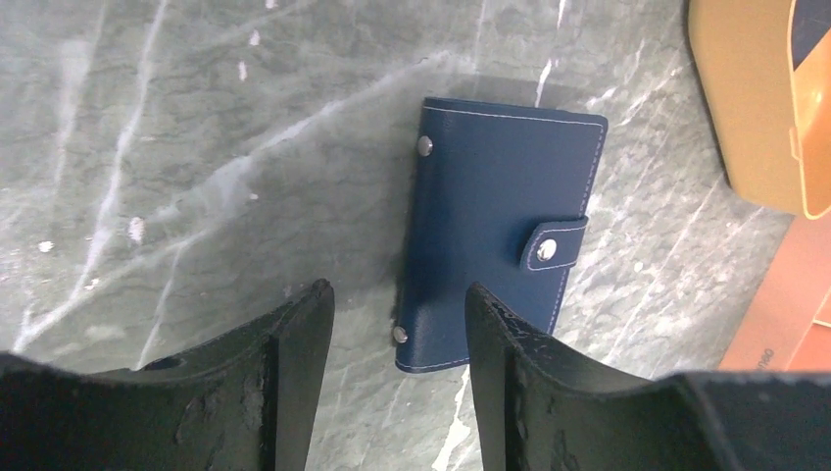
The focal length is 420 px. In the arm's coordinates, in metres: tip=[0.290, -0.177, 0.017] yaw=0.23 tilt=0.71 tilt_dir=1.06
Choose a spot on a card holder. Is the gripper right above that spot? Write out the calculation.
Card holder: pixel (509, 157)
Where the gripper would land: (378, 271)
Gap right in the image: about 0.042 m
Gap up in the image: about 0.043 m
Image right, in the arm's axes = (cos(yaw), sin(yaw)) = (cos(0.23), sin(0.23)) = (0.974, 0.228)
Image up, in the arm's axes = (-sin(yaw), cos(yaw)) = (-0.228, 0.974)
Move = gap right * image right + gap up * image up = 0.042 * (0.974, 0.228) + 0.043 * (-0.228, 0.974) = (0.031, 0.051) m
Goal = tip + move = (0.290, -0.177) + (0.031, 0.051) = (0.321, -0.126) m
Length of the move = sqrt(0.031^2 + 0.051^2) = 0.060 m
Lined up (within 0.02 m)? 0.060 >= 0.02, so no
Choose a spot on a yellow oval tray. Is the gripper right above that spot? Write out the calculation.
Yellow oval tray: pixel (768, 100)
Where the gripper would land: (378, 271)
Gap right in the image: about 0.177 m
Gap up in the image: about 0.060 m
Image right, in the arm's axes = (cos(yaw), sin(yaw)) = (cos(0.23), sin(0.23)) = (0.974, 0.228)
Image up, in the arm's axes = (-sin(yaw), cos(yaw)) = (-0.228, 0.974)
Move = gap right * image right + gap up * image up = 0.177 * (0.974, 0.228) + 0.060 * (-0.228, 0.974) = (0.159, 0.099) m
Goal = tip + move = (0.290, -0.177) + (0.159, 0.099) = (0.449, -0.078) m
Length of the move = sqrt(0.159^2 + 0.099^2) = 0.187 m
Lined up (within 0.02 m)? 0.187 >= 0.02, so no
